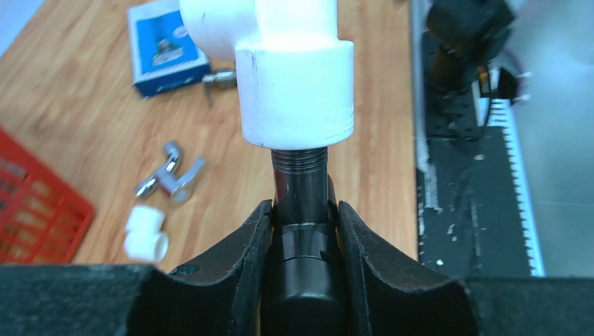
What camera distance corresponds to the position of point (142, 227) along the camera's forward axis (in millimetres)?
363

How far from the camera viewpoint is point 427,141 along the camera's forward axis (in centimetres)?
42.0

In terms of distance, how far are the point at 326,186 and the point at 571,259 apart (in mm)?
374

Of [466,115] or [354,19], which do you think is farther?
[354,19]

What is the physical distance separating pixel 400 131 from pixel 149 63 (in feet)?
1.271

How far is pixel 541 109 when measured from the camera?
1.397 ft

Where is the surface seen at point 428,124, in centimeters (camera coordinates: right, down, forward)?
(17.8, -5.9, 42.6)

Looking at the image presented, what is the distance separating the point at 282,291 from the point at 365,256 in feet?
0.082

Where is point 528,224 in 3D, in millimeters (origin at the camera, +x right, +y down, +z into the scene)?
(267, 65, 353)

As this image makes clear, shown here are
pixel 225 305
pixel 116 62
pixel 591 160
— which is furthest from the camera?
pixel 116 62

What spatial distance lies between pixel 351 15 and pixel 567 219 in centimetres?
44.3

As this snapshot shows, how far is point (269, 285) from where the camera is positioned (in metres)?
0.094

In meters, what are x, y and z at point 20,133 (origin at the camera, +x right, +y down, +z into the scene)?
(-0.415, -0.052, 0.488)

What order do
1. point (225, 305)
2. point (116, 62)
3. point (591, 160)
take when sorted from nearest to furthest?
1. point (225, 305)
2. point (591, 160)
3. point (116, 62)

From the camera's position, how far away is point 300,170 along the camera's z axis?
0.102 metres

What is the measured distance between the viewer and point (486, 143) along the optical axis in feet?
1.335

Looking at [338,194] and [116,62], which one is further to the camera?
[116,62]

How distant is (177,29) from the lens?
527 millimetres

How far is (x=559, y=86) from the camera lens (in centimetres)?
44.2

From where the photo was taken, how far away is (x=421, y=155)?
41.1cm

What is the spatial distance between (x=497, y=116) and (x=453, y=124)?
0.066 metres

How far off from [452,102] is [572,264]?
0.237 metres
